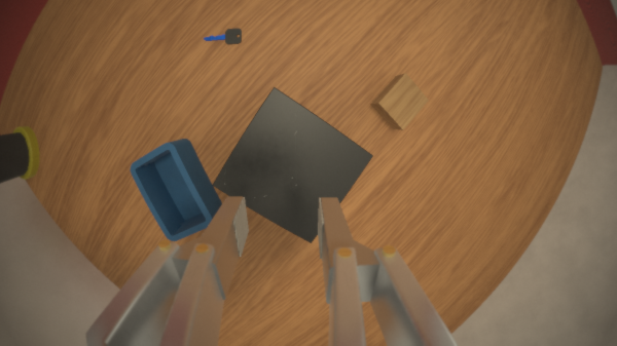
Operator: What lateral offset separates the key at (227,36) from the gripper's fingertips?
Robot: Left 7.7 centimeters
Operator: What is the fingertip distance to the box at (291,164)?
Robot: 10.4 centimeters
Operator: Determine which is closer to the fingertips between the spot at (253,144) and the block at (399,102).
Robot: The spot at (253,144)
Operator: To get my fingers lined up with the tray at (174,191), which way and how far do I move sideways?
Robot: Left 15.1 centimeters
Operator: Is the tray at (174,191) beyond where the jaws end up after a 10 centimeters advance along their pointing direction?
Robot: Yes
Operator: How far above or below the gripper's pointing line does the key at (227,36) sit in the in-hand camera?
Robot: Up 11.3 centimeters
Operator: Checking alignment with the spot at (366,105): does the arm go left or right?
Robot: Right
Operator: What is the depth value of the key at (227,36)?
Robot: 25.7 centimeters
